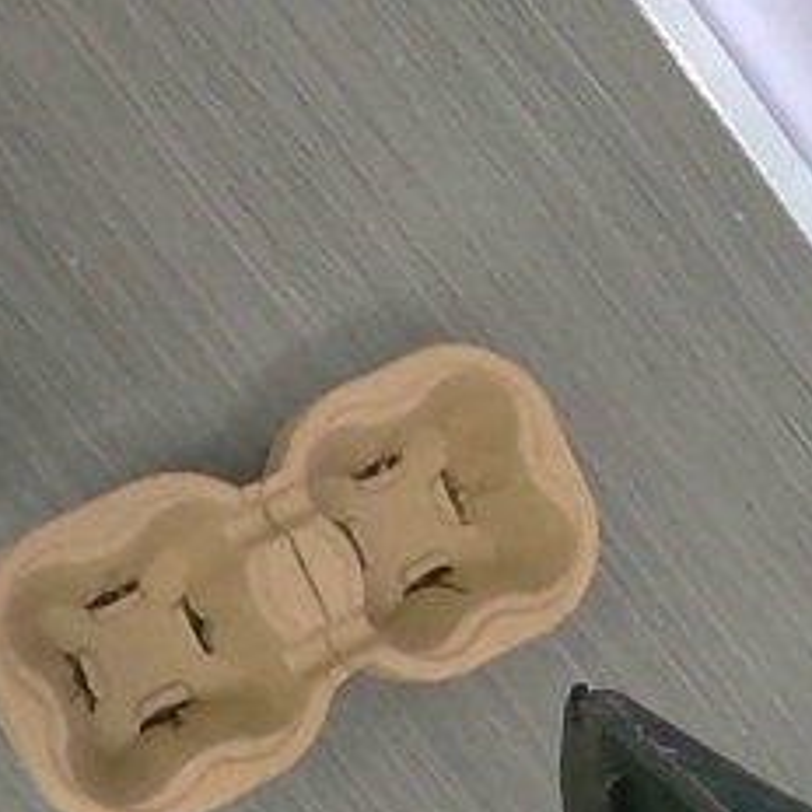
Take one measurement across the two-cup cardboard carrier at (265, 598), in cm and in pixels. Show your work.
Physical span ~ 21.5 cm
Edge pixels: (5, 729), (569, 447)
Apparent span = sqrt((569 - 5)**2 + (729 - 447)**2) = 631 px
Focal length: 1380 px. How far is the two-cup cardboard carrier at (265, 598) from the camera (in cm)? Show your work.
Distance from the camera = focal length * physical span / apparent span = 1380 * 21.5 / 631 = 47.0 cm
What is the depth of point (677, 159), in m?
0.575
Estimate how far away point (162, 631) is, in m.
0.480
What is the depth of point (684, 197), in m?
0.573
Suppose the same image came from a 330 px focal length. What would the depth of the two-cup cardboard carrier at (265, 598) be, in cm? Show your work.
Distance from the camera = focal length * physical span / apparent span = 330 * 21.5 / 631 = 11.2 cm
